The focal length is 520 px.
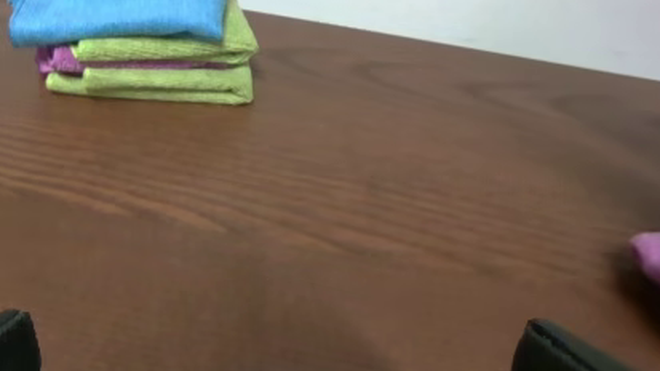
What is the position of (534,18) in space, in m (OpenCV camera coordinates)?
(0.239, -0.198, 0.630)

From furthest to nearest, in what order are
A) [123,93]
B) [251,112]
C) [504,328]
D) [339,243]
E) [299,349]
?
[251,112], [123,93], [339,243], [504,328], [299,349]

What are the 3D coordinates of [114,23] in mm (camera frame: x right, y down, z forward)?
(-161, -121, 367)

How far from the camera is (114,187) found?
0.334 m

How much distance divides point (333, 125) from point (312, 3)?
0.239 m

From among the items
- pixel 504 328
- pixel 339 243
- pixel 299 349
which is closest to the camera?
pixel 299 349

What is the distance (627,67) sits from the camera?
66.7cm

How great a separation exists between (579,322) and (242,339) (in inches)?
7.96

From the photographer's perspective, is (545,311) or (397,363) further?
(545,311)

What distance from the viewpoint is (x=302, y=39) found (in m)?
0.560

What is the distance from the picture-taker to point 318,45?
21.91 inches

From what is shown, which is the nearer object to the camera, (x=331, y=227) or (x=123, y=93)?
(x=331, y=227)

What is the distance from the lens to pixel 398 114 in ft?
1.564

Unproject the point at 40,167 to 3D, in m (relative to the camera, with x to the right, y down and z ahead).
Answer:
(-0.199, -0.012, 0.336)

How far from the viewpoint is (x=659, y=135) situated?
53.9 centimetres

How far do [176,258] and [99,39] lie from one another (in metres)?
0.187

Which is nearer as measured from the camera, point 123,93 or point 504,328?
point 504,328

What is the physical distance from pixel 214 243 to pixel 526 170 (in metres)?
0.269

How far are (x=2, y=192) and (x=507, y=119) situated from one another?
1.410ft

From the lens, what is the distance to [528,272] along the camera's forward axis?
1.160 ft

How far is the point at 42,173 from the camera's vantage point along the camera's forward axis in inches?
13.02

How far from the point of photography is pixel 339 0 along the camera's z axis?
612 mm

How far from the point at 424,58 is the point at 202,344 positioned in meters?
0.418
